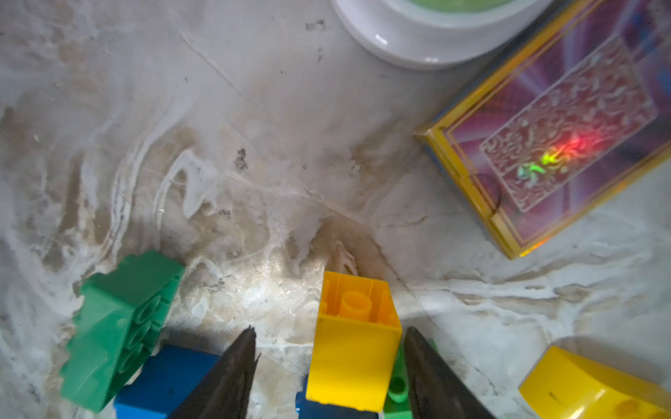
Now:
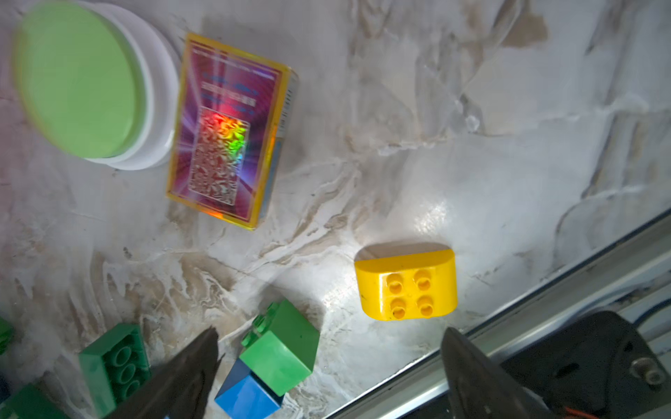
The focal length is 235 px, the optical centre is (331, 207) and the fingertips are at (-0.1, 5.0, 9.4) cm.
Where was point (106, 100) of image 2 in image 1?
out of view
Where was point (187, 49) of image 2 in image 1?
out of view
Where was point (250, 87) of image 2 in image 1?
out of view
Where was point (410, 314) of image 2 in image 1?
out of view
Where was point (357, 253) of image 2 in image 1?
[562, 338]
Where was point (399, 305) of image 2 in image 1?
out of view
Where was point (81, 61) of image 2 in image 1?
out of view
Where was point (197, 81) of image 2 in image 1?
out of view
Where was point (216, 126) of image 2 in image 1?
[608, 85]
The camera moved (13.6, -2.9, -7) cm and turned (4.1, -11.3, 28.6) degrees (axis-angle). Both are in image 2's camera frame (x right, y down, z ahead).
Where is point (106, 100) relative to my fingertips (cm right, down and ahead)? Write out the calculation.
Same point in image 1: out of view, so can't triangulate
Estimated depth ≈ 12.0 cm
Right of the camera ≈ -11.5 cm
Down from the camera ≈ -5.2 cm
From the fingertips = (right, down, depth) − fingertips = (-11.5, -5.2, 12.0) − (-0.1, 5.0, 9.4) = (-11.4, -10.2, 2.6) cm
Between the fingers? no
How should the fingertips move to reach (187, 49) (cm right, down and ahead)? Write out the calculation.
Same point in image 1: out of view, so can't triangulate
Estimated depth ≈ 12.3 cm
Right of the camera ≈ -7.5 cm
Down from the camera ≈ -7.8 cm
From the fingertips = (right, down, depth) − fingertips = (-7.5, -7.8, 12.3) − (-0.1, 5.0, 9.4) = (-7.4, -12.8, 2.9) cm
Between the fingers? no
